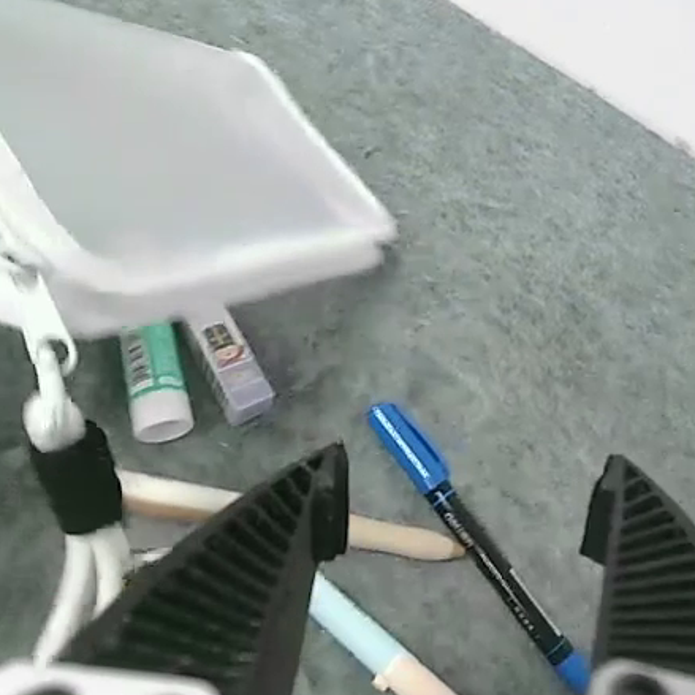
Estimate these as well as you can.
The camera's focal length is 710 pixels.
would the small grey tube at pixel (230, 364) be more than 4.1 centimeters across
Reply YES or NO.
NO
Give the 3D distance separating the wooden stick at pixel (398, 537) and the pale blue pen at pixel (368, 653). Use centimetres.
4.1 centimeters
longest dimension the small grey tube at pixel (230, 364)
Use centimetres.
4.4 centimeters
